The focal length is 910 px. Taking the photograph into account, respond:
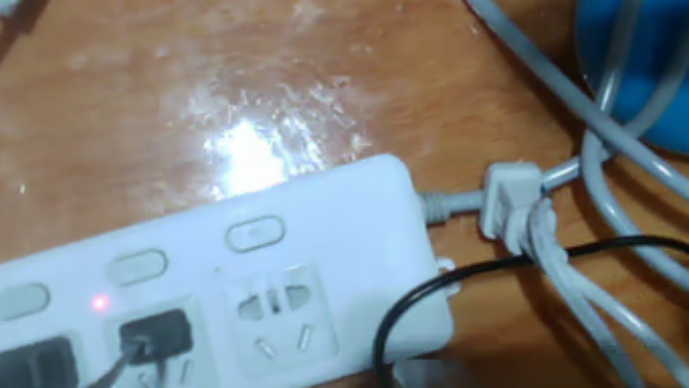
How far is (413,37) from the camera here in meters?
0.352

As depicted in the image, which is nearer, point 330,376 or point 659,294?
point 330,376

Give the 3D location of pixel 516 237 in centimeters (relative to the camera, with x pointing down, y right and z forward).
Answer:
(1.4, 5.7, 31.1)

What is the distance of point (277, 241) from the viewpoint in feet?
1.026

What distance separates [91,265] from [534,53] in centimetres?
17.4

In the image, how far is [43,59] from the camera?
34.5 cm

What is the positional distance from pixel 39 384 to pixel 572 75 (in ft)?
0.729

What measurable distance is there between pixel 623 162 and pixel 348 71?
10.8 cm

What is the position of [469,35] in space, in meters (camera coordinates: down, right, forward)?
(-0.061, 0.048, 0.354)

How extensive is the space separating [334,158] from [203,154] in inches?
1.97

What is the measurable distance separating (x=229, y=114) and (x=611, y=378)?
0.172 metres

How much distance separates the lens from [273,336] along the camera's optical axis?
311 mm

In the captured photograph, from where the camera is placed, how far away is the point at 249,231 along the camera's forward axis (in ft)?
1.020

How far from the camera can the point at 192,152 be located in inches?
13.58

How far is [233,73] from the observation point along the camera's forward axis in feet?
1.142

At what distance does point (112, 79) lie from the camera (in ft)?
1.134

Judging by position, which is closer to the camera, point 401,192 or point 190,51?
point 401,192

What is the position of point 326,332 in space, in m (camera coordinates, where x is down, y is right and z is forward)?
(0.047, -0.006, 0.313)

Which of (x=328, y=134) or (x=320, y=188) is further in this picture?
(x=328, y=134)

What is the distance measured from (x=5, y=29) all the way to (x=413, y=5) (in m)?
0.159

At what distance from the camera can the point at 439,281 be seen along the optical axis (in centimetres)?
30.9
